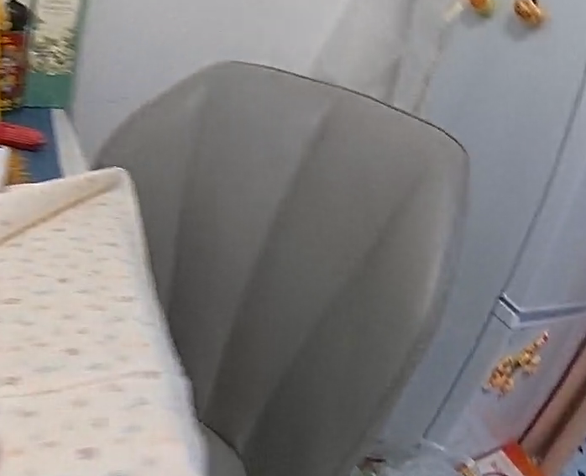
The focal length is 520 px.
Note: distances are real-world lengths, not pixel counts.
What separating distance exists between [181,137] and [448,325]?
0.716 meters

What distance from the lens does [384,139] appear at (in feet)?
1.862

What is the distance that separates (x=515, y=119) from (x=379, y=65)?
361mm

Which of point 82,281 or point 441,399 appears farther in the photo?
point 441,399

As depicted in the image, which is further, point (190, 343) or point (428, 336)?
point (190, 343)

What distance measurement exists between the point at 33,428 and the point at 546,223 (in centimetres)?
89.9

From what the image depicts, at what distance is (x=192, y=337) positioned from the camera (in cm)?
67.2

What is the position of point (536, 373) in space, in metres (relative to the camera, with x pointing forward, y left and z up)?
(1.132, -0.604, -0.291)

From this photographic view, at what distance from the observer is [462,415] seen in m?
1.041

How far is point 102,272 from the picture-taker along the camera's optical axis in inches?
15.97

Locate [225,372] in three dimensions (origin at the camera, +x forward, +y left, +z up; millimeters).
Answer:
(656, 87, -175)

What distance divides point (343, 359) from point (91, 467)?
1.036 feet

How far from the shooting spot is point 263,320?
61.8cm

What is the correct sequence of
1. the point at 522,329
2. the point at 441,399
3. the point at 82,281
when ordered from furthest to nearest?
the point at 441,399 → the point at 522,329 → the point at 82,281

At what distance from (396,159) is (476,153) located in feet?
1.793

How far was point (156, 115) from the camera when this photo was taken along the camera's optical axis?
25.75 inches

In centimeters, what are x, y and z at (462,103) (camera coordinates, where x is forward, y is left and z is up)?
(103.6, -36.3, 29.3)

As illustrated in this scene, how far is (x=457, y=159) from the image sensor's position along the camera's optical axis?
0.521 m

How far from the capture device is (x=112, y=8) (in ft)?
2.917

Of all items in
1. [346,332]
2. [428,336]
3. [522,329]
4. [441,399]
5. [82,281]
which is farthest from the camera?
[441,399]

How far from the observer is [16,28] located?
733 mm

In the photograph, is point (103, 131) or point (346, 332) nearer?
point (346, 332)

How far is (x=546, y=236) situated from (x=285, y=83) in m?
0.557
